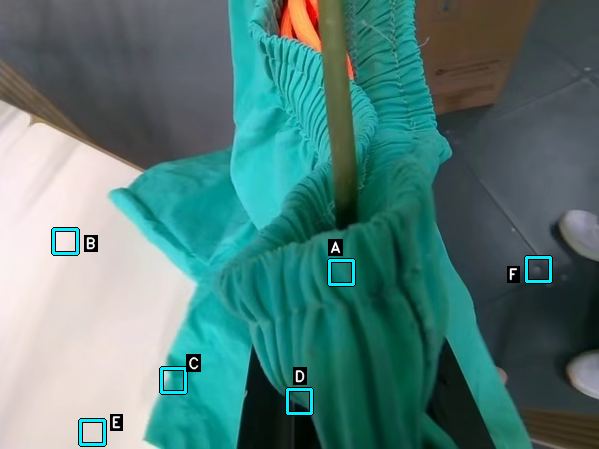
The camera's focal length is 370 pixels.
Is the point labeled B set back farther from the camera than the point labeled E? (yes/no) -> yes
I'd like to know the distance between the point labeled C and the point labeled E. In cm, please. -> A string stretched from the point labeled C to the point labeled E would measure 8.7 centimetres.
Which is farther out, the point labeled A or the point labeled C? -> Given the point labeled A and the point labeled C, the farther one from the lens is the point labeled C.
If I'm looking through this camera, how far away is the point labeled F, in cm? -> The depth of the point labeled F is 87.7 centimetres.
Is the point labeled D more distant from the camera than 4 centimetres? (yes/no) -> yes
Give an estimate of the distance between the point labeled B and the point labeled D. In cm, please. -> The real-world distance between the point labeled B and the point labeled D is approximately 34.8 centimetres.
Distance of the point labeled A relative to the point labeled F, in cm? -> The 3D distance between the point labeled F and the point labeled A comes to 100.5 centimetres.
